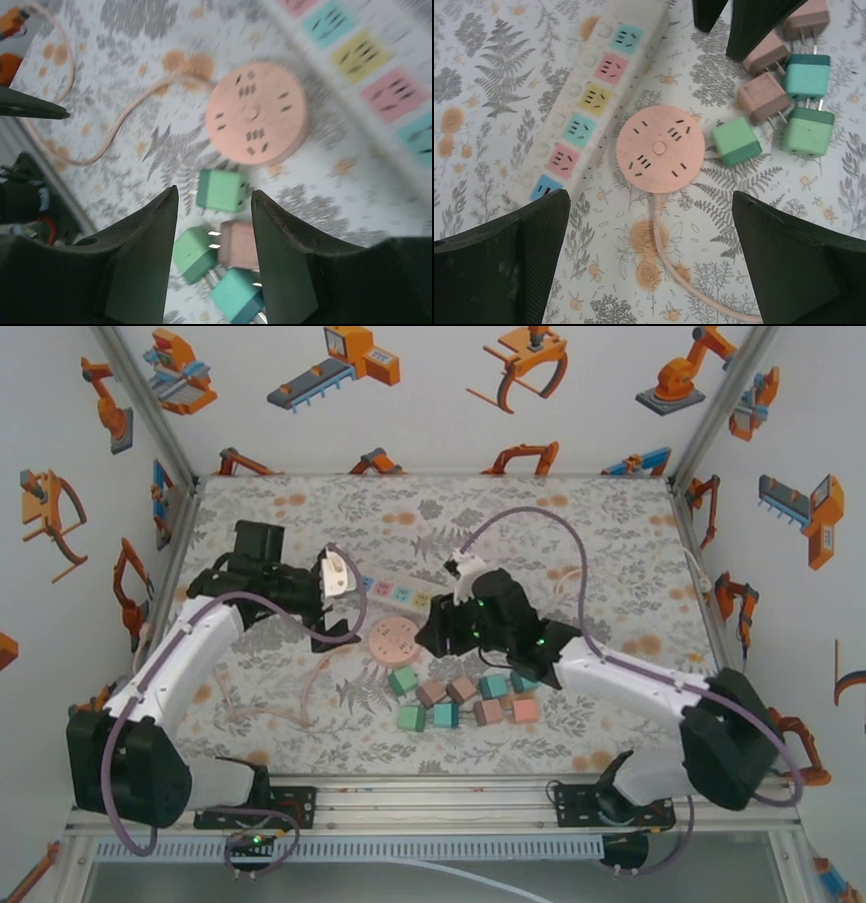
With the gripper as reference, the power strip at x=596, y=95 sits to the left.
For the fingertips to be even with the power strip at x=596, y=95, the arm must advance 0.186 metres.
